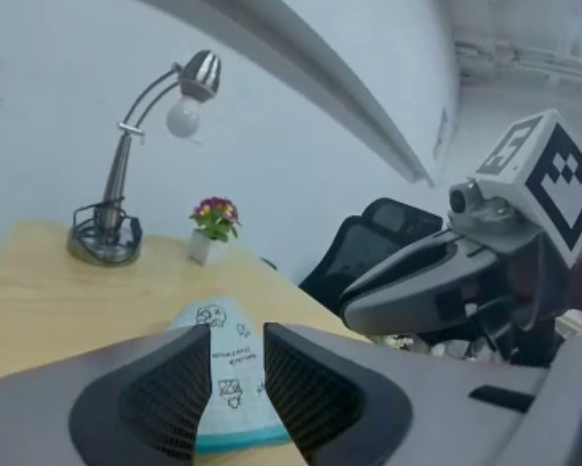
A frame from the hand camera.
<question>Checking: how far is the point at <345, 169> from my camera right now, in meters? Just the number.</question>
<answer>1.46</answer>
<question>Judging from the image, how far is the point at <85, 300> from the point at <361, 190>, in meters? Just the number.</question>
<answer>1.72</answer>
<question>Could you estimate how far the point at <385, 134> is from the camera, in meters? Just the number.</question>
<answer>1.71</answer>
